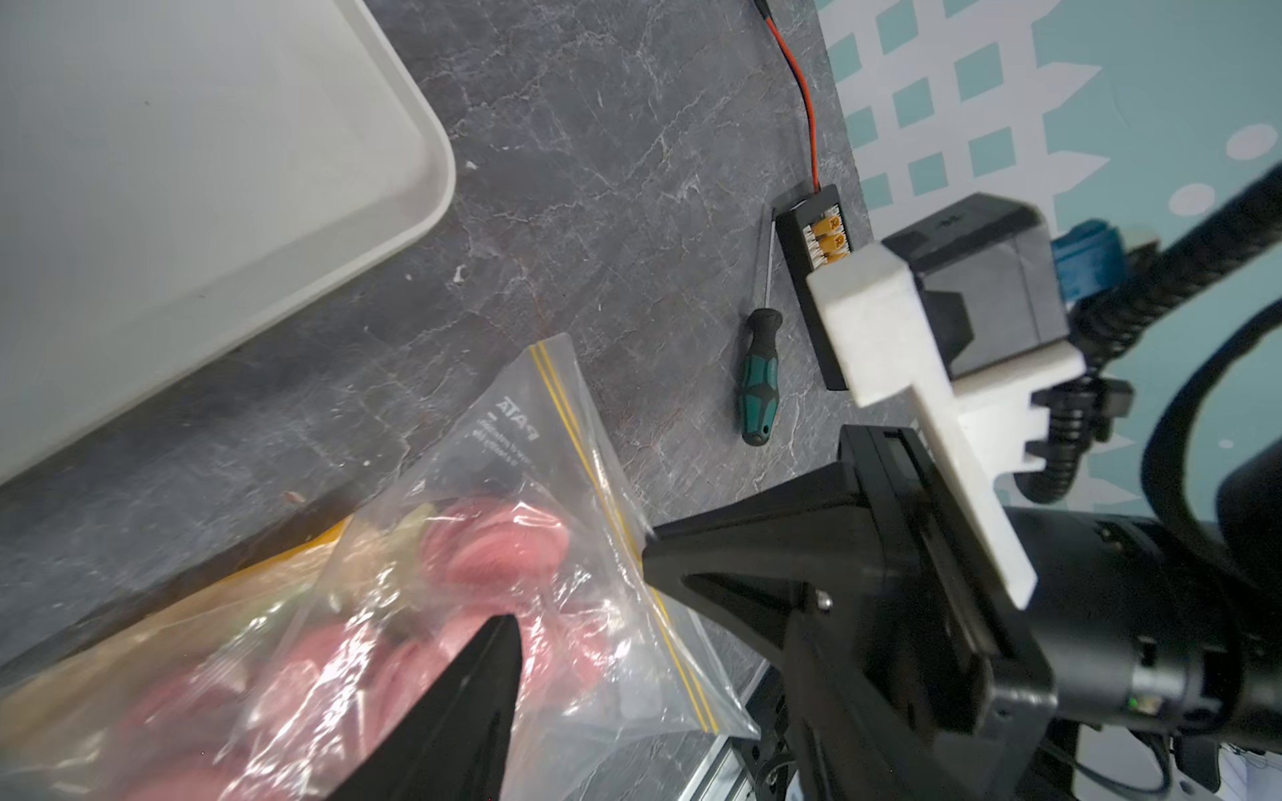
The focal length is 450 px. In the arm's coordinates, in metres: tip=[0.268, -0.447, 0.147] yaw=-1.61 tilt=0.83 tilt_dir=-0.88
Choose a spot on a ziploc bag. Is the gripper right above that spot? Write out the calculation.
Ziploc bag: pixel (509, 524)
Going straight down, the gripper lands at: (483, 539)
Gap right in the image ≈ 0.010 m
Gap up in the image ≈ 0.003 m
Image right, in the arm's axes = (cos(yaw), sin(yaw)) = (cos(-1.61), sin(-1.61)) = (-0.039, -0.999)
Image up, in the arm's axes = (-sin(yaw), cos(yaw)) = (0.999, -0.039)
Move = gap right × image right + gap up × image up = 0.010 × (-0.039, -0.999) + 0.003 × (0.999, -0.039) = (0.003, -0.010) m
Goal = tip + move = (0.268, -0.447) + (0.003, -0.010) = (0.271, -0.457) m
Length of the move = √(0.003² + (-0.010)²) = 0.010 m
Lined up (within 0.02 m)? 0.010 < 0.02, so yes
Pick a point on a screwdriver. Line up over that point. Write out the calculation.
Screwdriver: pixel (758, 388)
Going straight down, the gripper lands at: (483, 539)
Gap right in the image ≈ 0.179 m
Gap up in the image ≈ 0.059 m
Image right, in the arm's axes = (cos(yaw), sin(yaw)) = (cos(-1.61), sin(-1.61)) = (-0.039, -0.999)
Image up, in the arm's axes = (-sin(yaw), cos(yaw)) = (0.999, -0.039)
Move = gap right × image right + gap up × image up = 0.179 × (-0.039, -0.999) + 0.059 × (0.999, -0.039) = (0.052, -0.181) m
Goal = tip + move = (0.268, -0.447) + (0.052, -0.181) = (0.320, -0.628) m
Length of the move = √(0.052² + (-0.181)²) = 0.188 m
Lined up already (within 0.02 m)? 0.188 ≥ 0.02, so no
